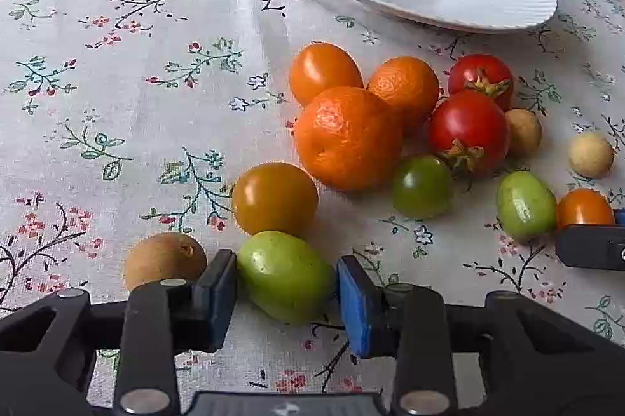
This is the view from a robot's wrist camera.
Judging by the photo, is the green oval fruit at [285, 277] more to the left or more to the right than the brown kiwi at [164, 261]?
right

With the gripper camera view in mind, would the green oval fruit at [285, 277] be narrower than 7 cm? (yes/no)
yes

